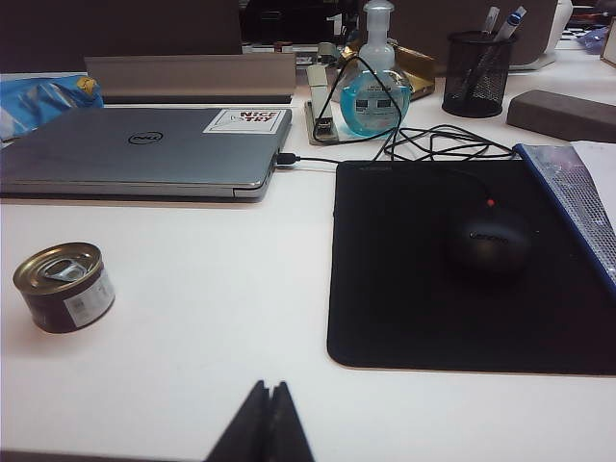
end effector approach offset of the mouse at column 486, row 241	8.2in
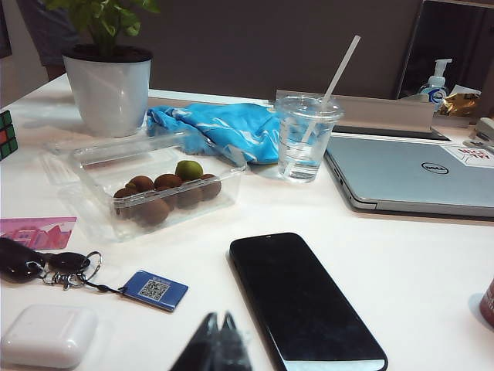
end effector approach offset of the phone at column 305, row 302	5.9in
